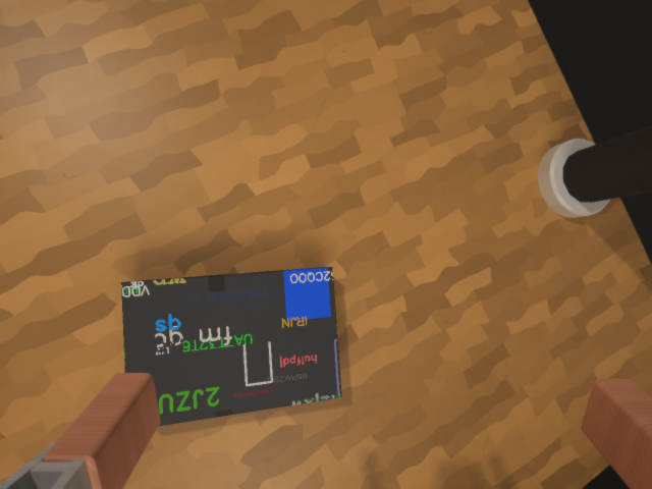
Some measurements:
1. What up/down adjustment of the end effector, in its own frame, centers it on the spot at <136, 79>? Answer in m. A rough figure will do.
0.10 m up
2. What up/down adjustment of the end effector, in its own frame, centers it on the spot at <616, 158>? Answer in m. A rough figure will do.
0.03 m up
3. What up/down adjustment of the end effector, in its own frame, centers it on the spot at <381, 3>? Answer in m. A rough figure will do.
0.19 m up
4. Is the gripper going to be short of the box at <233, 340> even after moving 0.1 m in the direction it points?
yes
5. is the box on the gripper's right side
no
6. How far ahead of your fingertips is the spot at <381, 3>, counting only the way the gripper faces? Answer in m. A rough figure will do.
about 0.39 m
